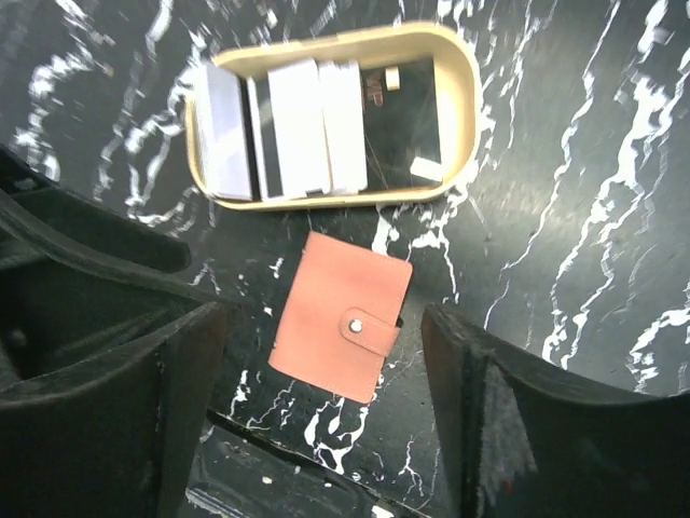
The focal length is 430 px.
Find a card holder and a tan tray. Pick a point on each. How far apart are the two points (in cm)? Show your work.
Card holder: pixel (336, 335), depth ~ 29.5 cm
Tan tray: pixel (384, 45), depth ~ 26.4 cm
Offset in the image plane ~ 18.8 cm
Depth offset = 29.5 - 26.4 = 3.1 cm
Straight-line distance = sqrt(offset in the image plane**2 + depth offset**2) = sqrt(18.8**2 + 3.1**2) = 19.1 cm
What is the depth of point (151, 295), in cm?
13.9
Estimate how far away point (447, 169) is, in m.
0.280
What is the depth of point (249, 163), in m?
0.303
